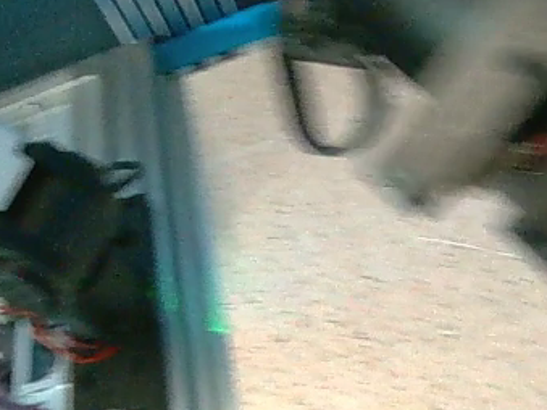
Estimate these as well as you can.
How far from the camera would you say the point at x=233, y=186 is (centimetres)? Tell me briefly. -> Depth: 50.9 centimeters.
Quick check: how far is the point at x=250, y=112 from the point at x=449, y=405 (centimetres)? Tell me briefly. -> About 30.6 centimeters, straight-line.
Tell me the distance from the viewpoint to the point at x=438, y=325. Give it in centimetres. Tell me briefly. -> Approximately 38.6 centimeters.
Estimate depth: the point at x=250, y=112. Give it in centimetres. Tell me briefly. -> 55.6 centimeters.
Distance of the point at x=449, y=405 from the lens (centimetres)? Answer in a sentence. -> I'd say 35.4 centimeters.
How far does the camera sit from the point at x=399, y=175 (centimetres)? Answer in a sentence. -> The depth is 7.6 centimeters.
What is the depth value of the point at x=418, y=341 (centimetres)? Answer in a sentence. -> Its depth is about 38.3 centimeters.
